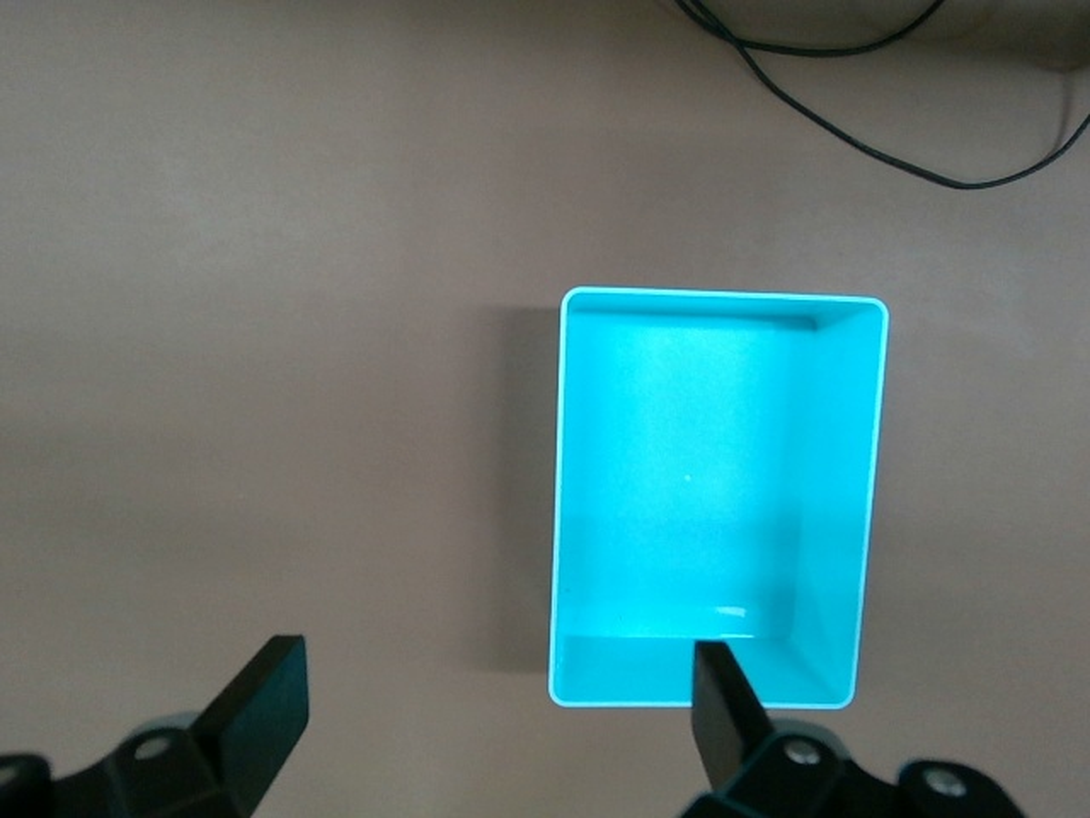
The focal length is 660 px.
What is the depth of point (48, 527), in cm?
58.2
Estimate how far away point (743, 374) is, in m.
0.584
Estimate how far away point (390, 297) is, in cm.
56.9
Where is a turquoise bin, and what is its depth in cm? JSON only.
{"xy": [717, 425], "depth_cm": 58.9}
